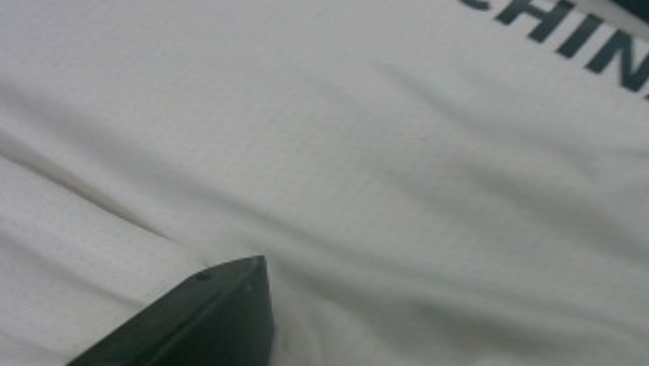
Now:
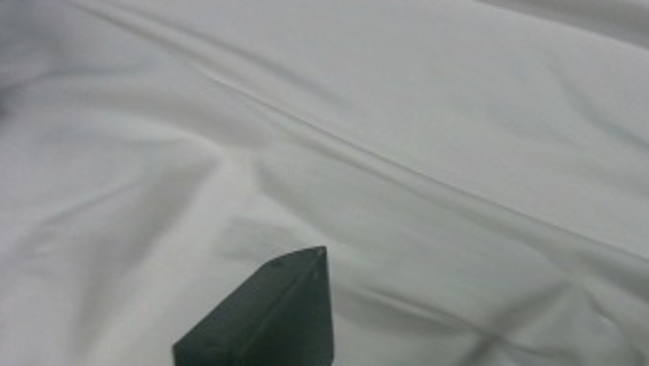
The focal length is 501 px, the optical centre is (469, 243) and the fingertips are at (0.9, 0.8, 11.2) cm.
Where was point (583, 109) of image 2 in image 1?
[340, 36]
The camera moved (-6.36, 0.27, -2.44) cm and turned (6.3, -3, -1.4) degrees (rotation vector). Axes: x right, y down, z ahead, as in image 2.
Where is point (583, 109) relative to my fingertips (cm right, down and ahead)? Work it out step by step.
In image 1: (340, 36)
Lens distortion: small
Corrected for the turn = (340, 36) rotated by (-6.3, 3, 1.4) degrees = (376, 97)
Disparity in x = 376 − 583 = -207 px
Pixels from centre = 376 − 469 = -93 px
Depth = (focal length × move right − pixels from centre × move ahead) / disparity = (501 × (-6.36) − (-93) × (-2.44)) / (-207) = (-3186.36 − 226.92) / (-207) = -3413.28 / (-207) = 16.5 cm
Right of the camera = (x − centre x) × depth / focal length = (583 − 469) × 16.5 / 501 = 3.8 cm
Down from the camera = (y − centre y) × depth / focal length = (109 − 243) × 16.5 / 501 = -4.4 cm
From the fingertips = (right, down, depth) − fingertips = (3.8, -4.4, 16.5) − (0.9, 0.8, 11.2) = (2.9, -5.2, 5.3) cm
Between the fingers? no
